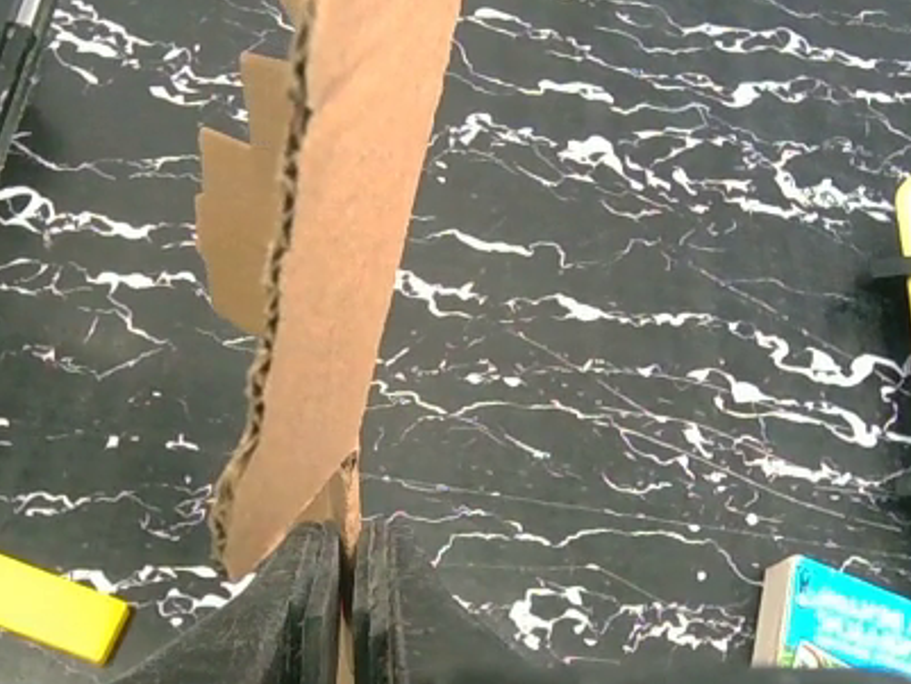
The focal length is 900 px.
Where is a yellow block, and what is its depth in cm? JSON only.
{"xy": [3, 591], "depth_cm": 40.2}
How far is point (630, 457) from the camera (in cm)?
49.9
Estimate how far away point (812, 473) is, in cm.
51.5
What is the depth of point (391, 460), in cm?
47.4
